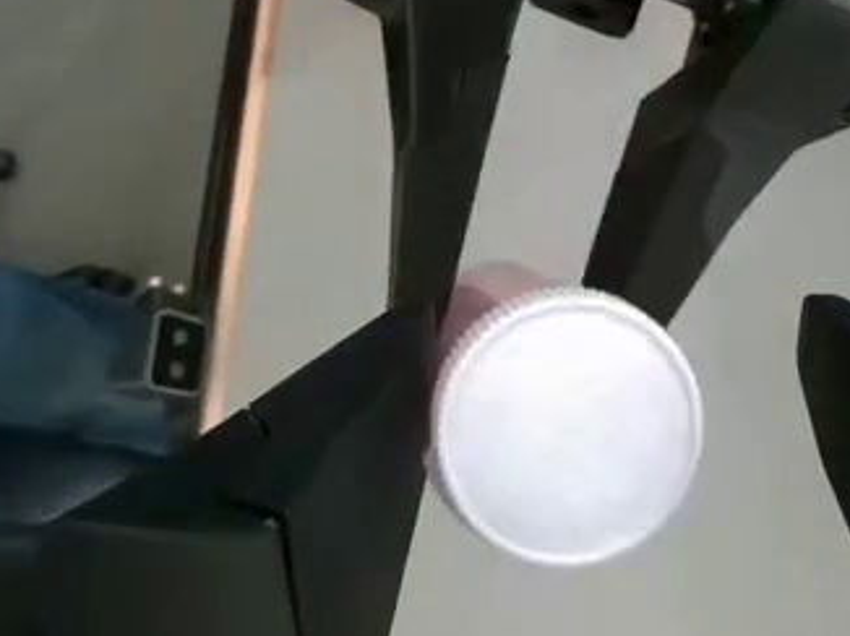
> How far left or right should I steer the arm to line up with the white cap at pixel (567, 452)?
Compared with the fingertips, the white cap at pixel (567, 452) sits off to the side by 0.4 inches to the left.
